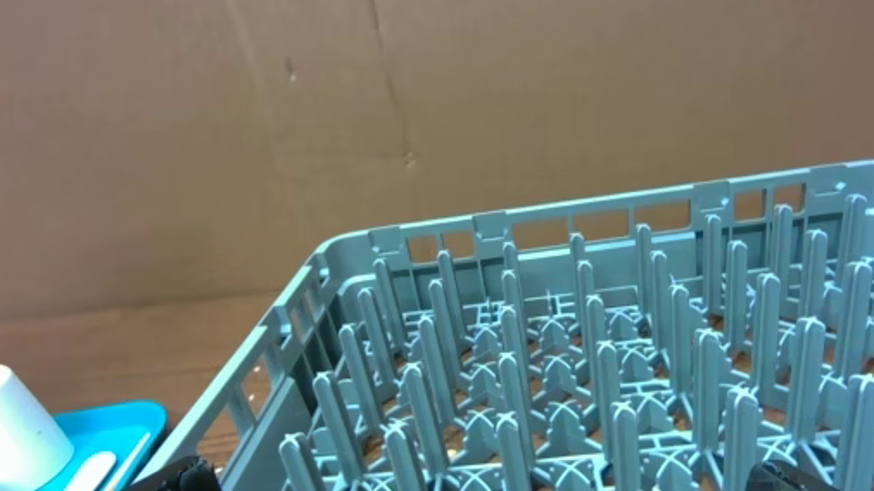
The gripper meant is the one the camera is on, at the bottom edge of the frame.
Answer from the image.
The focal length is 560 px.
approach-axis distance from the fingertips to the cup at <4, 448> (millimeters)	228
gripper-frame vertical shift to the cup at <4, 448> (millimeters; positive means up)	-192
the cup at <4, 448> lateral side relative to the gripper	left
